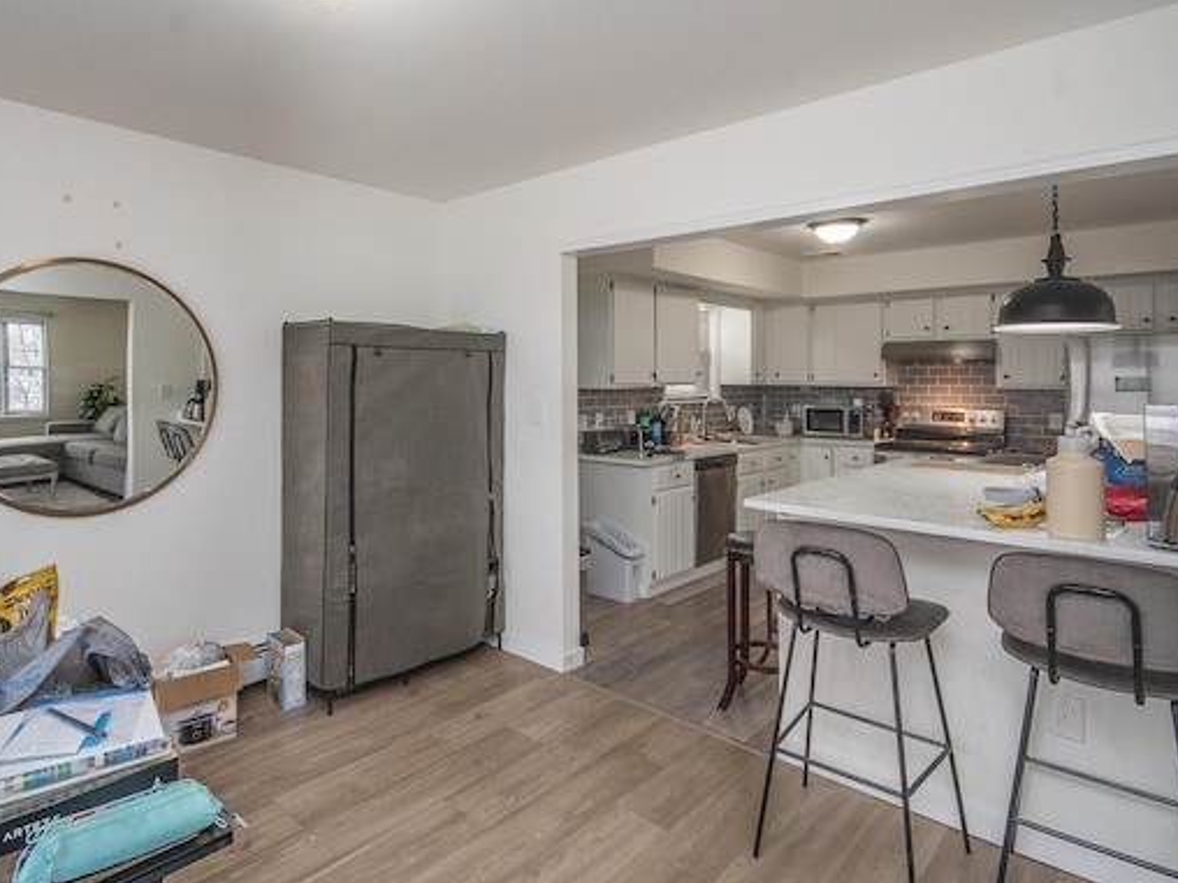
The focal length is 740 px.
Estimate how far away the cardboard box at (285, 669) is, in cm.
338.9
